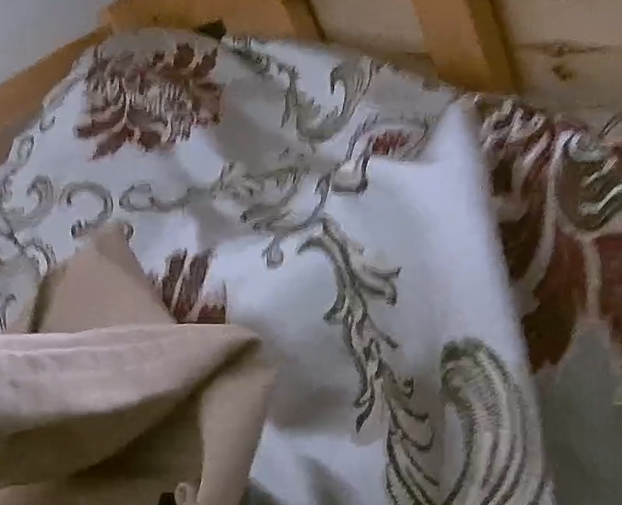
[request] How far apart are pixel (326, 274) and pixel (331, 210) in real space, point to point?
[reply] 3.0 centimeters.
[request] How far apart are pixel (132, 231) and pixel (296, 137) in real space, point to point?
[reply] 13.7 centimeters.
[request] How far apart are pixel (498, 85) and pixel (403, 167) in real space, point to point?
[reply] 17.4 centimeters.
